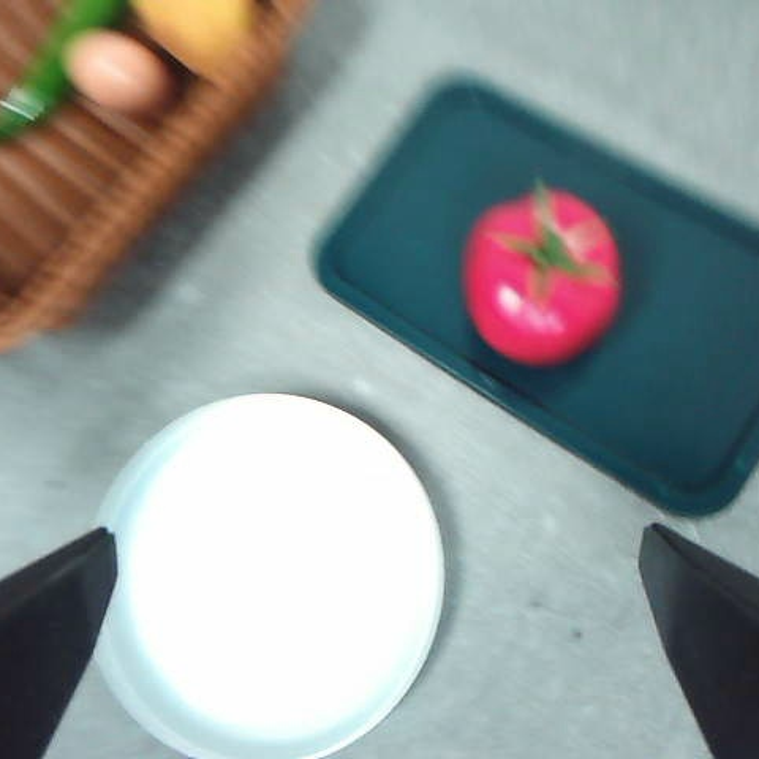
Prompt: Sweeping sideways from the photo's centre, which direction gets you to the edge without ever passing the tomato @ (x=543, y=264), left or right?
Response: Left

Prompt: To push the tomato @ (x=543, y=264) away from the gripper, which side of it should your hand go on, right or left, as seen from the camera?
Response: Left

